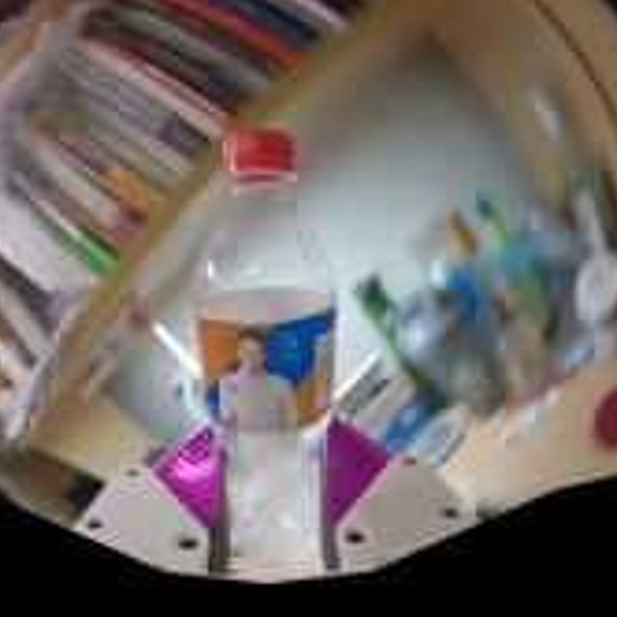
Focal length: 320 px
[request] is the surface at (68, 183) further away than 40 cm from cam
[reply] no
[request] Report the depth value at the cluttered desk @ (503, 284).
[reply] 33.7 cm
[request] Compute the depth of the bookshelf @ (150, 61) in camera coordinates.
[reply] 22.3 cm
[request] Estimate how far from the lens the surface at (499, 269) is.
[reply] 34.3 cm
[request] What's the camera depth reading for the red cap @ (262, 154)?
[reply] 9.4 cm
[request] What depth would a depth sensor at the camera report for the surface at (72, 232)?
[reply] 29.6 cm
